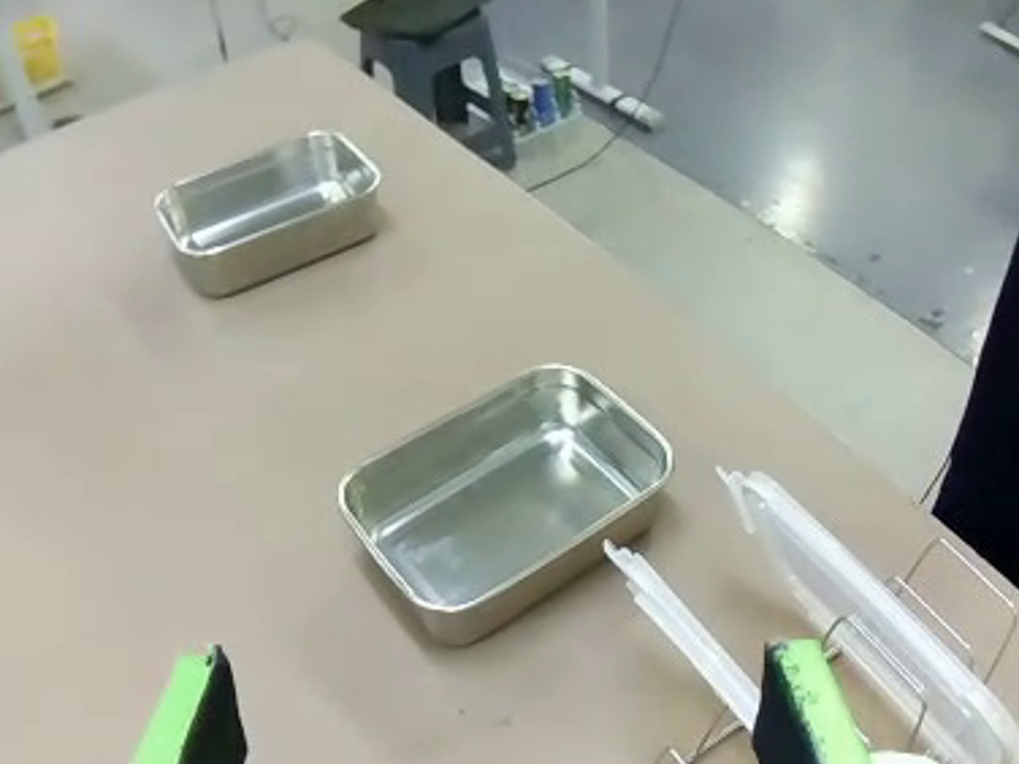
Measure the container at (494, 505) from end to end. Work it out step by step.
Actual size ~ 18.7 cm
Opposite edges: (387, 575), (633, 412)
Apparent size = sqrt((633 - 387)**2 + (575 - 412)**2) = 295 px
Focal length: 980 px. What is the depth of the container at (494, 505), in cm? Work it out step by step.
Depth = focal length * actual size / apparent size = 980 * 18.7 / 295 = 62.1 cm
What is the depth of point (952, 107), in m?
2.652
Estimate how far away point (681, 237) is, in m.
2.301
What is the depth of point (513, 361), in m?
0.732
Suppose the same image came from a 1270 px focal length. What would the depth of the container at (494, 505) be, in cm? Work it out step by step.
Depth = focal length * actual size / apparent size = 1270 * 18.7 / 295 = 80.5 cm
